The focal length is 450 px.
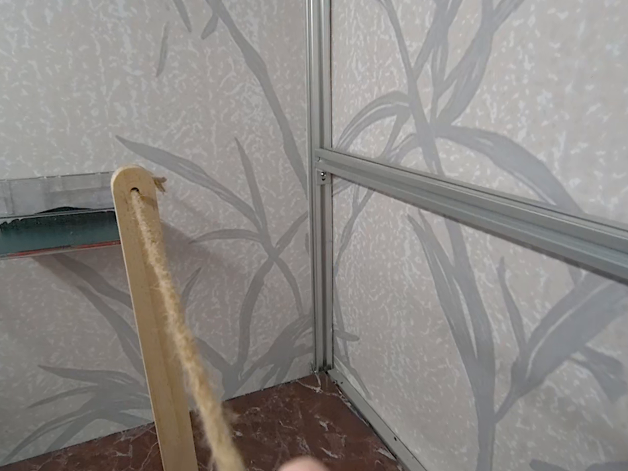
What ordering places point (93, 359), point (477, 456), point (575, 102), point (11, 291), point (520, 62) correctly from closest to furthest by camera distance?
point (575, 102), point (520, 62), point (477, 456), point (11, 291), point (93, 359)

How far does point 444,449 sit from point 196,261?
474 mm

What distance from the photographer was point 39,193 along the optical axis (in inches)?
24.66

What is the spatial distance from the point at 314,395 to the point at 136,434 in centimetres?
31.2

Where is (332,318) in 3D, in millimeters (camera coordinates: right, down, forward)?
(31, 154, 888)

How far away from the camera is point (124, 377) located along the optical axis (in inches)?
30.06

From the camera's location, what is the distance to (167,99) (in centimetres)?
68.3

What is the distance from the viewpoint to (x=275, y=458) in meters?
0.667

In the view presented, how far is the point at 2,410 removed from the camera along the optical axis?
68.5 centimetres

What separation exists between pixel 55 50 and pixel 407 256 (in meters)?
0.564

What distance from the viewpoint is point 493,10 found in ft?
1.540

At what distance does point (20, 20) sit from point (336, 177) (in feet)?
1.694

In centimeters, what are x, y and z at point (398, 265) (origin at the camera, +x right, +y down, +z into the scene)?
(12.0, 4.3, 67.1)

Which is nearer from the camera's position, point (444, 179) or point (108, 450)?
point (444, 179)

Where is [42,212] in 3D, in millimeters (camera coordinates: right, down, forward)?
(-394, -30, 611)

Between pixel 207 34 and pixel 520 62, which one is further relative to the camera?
pixel 207 34

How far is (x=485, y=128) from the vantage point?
0.501 m

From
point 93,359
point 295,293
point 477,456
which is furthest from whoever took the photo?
point 295,293

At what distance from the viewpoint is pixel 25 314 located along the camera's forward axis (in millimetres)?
666

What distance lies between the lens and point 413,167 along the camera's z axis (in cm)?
61.3

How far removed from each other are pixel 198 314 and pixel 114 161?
0.949 ft

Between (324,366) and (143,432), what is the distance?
14.57 inches

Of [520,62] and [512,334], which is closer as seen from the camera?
[520,62]
